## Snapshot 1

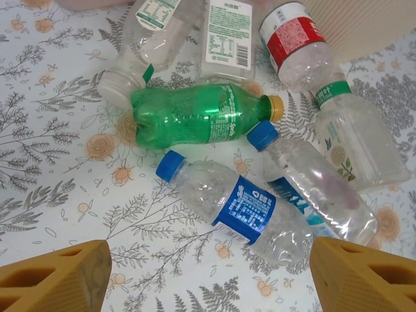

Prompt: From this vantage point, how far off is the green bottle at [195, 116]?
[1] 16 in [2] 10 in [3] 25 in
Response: 2

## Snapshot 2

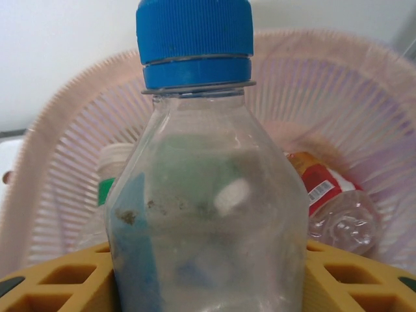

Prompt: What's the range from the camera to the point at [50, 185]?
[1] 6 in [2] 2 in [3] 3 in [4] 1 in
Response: 1

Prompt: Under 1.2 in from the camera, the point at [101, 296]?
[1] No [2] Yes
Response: 1

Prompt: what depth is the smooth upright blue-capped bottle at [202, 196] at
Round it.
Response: 2 in

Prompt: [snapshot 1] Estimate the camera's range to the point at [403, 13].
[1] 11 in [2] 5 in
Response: 1

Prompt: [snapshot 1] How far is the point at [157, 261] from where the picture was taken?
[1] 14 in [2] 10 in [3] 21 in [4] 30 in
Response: 2

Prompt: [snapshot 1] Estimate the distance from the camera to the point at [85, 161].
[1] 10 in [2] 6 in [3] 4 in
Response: 1

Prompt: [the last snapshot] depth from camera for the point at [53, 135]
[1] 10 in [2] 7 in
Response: 2

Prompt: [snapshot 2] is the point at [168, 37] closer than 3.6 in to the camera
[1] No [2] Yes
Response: 2

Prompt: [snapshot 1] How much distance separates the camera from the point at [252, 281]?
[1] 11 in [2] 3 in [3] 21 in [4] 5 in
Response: 1

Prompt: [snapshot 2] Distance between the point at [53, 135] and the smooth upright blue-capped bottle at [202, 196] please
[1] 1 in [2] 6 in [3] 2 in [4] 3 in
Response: 2

